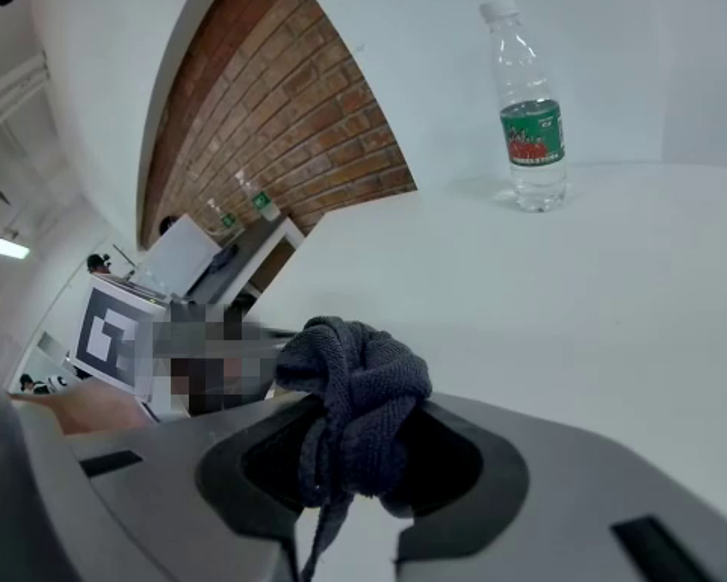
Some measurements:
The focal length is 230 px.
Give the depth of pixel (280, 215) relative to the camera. Pixel (280, 215) sits 855 mm from the camera.
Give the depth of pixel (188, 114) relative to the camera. Pixel (188, 114) sits 600 mm from the camera.
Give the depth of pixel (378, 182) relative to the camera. Pixel (378, 182) sits 613 mm from the camera.
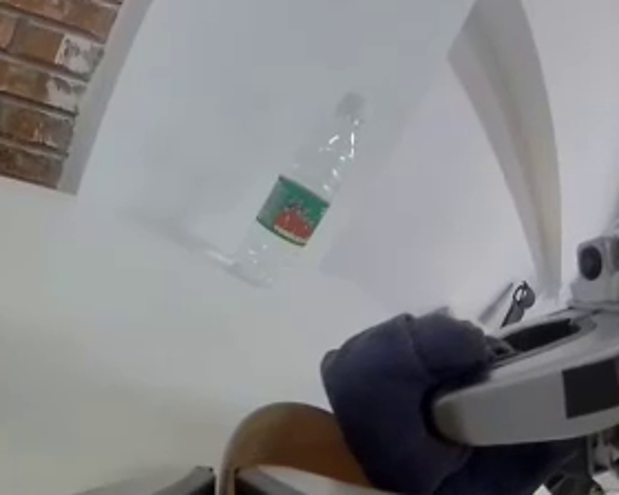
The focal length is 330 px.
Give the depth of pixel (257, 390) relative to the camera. Pixel (257, 390) sits 213 mm from the camera.
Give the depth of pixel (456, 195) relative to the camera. Pixel (456, 195) sits 1199 mm from the camera.
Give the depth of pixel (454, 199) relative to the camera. Pixel (454, 199) sits 1204 mm from the camera.
